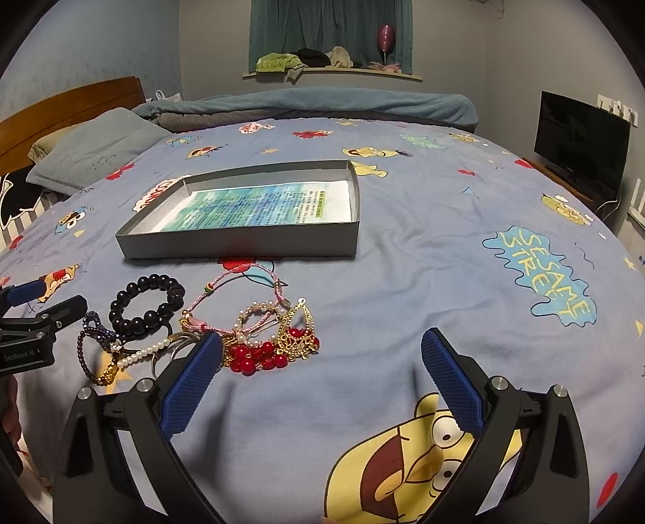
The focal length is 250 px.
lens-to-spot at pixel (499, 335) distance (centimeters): 14.3
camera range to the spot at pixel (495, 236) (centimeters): 24.5
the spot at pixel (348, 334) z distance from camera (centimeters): 15.6
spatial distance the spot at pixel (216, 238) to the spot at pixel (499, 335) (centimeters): 25.6
